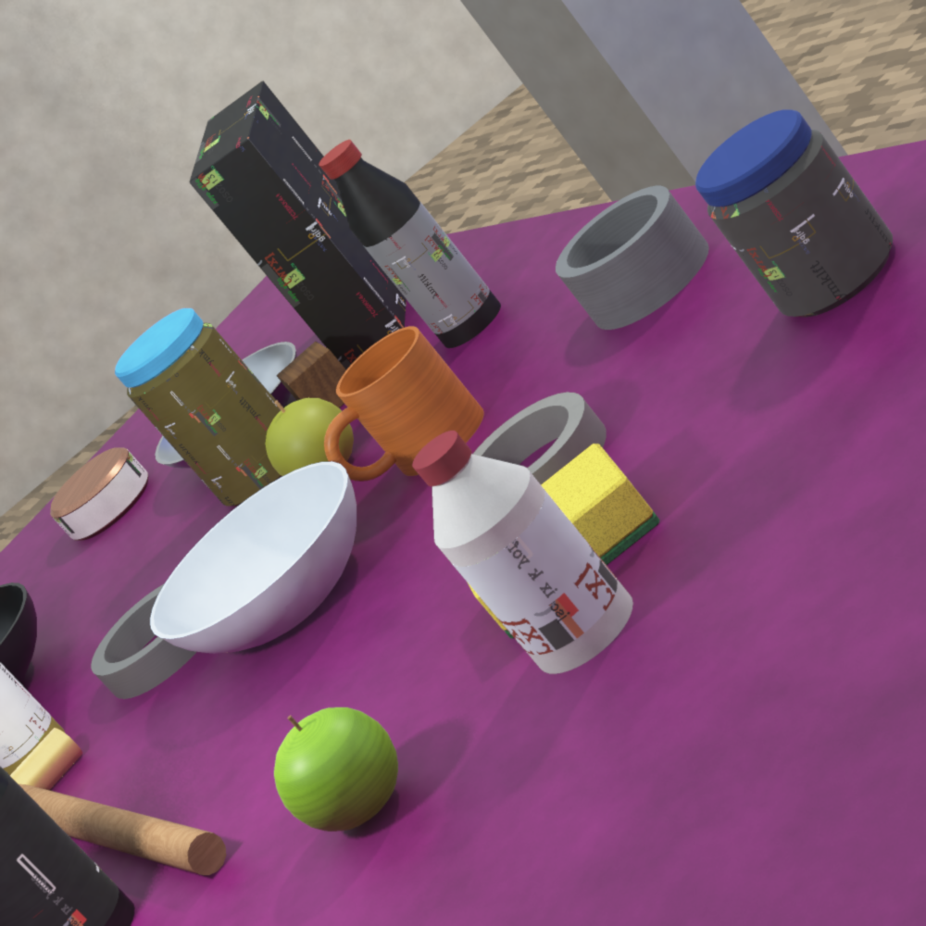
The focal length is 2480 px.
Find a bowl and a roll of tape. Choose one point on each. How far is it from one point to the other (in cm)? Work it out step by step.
Bowl: pixel (257, 561), depth: about 173.4 cm
Roll of tape: pixel (636, 265), depth: about 166.2 cm
Offset across the image: about 32.9 cm
Depth offset = 173.4 - 166.2 = 7.2 cm
Total distance = sqrt(offset across the image^2 + depth offset^2) = sqrt(32.9^2 + 7.2^2) = 33.7 cm
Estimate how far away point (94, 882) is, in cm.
144.6
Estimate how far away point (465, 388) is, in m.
1.726
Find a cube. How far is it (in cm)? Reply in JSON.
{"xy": [314, 375], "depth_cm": 192.3}
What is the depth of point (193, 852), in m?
1.427
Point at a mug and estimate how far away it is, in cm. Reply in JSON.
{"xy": [401, 403], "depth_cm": 168.8}
